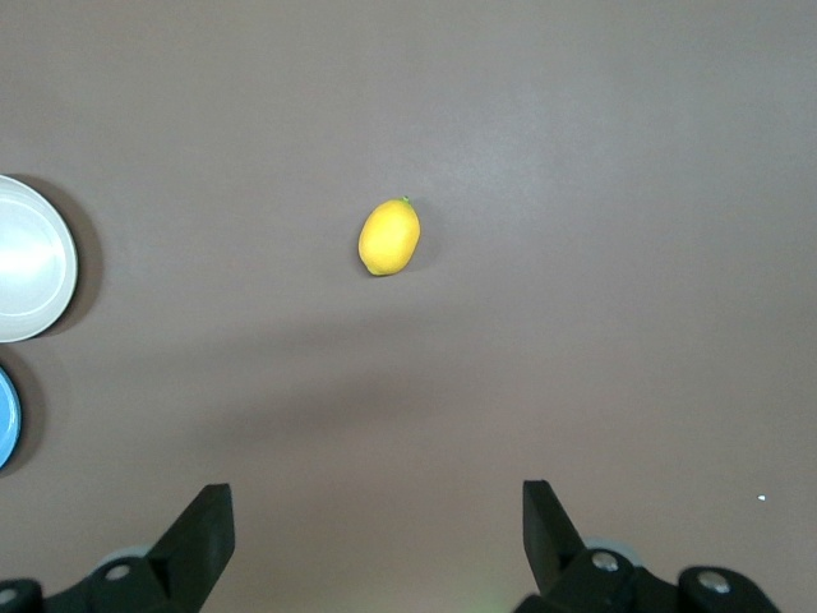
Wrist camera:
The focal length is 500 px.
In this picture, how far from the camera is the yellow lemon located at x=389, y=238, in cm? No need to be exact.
53 centimetres.

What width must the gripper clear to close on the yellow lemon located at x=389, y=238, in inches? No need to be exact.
3 inches.

